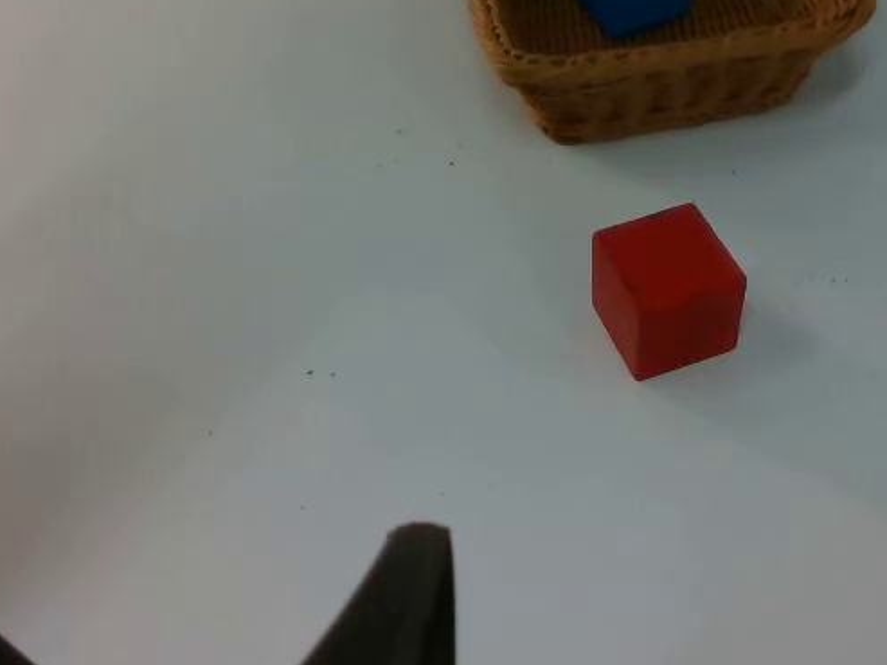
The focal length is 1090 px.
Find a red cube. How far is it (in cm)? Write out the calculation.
Pixel: (668, 281)
Edge pixels: (645, 217), (693, 362)
Apparent size = sqrt((693 - 645)^2 + (362 - 217)^2) = 153 px
Physical size ≈ 6.7 cm
Depth = focal length * physical size / apparent size = 1090 * 6.7 / 153 = 47.7 cm
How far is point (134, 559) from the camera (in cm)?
43.6
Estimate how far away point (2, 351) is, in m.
0.511
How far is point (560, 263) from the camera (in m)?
0.526
